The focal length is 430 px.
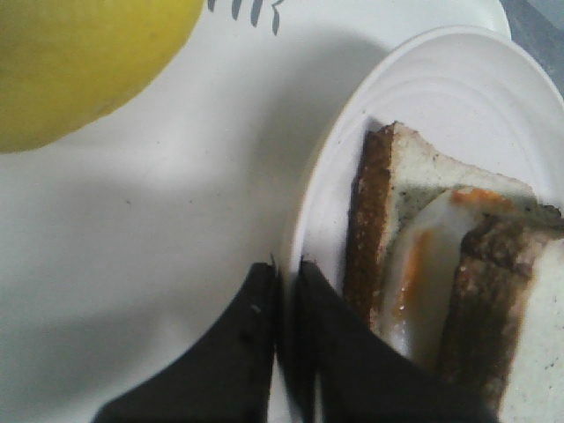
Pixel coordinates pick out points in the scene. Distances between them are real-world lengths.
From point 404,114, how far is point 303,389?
115 mm

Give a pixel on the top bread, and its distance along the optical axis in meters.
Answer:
[520, 327], 0.121 meters

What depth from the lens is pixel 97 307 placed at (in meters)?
0.14

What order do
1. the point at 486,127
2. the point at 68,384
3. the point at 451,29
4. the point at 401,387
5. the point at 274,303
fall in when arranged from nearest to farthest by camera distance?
the point at 401,387 < the point at 274,303 < the point at 68,384 < the point at 451,29 < the point at 486,127

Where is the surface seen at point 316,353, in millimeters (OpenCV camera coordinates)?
(7, 31, 84)

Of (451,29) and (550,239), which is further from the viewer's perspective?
(451,29)

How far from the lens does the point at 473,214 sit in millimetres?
142

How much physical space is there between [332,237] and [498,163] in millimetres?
105

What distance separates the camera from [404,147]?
149mm

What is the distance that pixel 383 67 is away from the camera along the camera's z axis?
0.14 metres

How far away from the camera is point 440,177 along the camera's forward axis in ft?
0.51

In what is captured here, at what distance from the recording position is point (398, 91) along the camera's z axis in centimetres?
16.9

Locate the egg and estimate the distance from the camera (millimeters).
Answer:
(423, 282), 139 millimeters

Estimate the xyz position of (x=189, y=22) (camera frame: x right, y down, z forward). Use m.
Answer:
(-0.023, -0.042, 0.107)

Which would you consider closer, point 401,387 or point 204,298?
point 401,387

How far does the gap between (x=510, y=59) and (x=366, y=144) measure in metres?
0.07

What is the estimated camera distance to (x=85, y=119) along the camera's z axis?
10.4 centimetres

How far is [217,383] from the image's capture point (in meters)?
0.07

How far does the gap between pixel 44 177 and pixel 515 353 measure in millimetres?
146
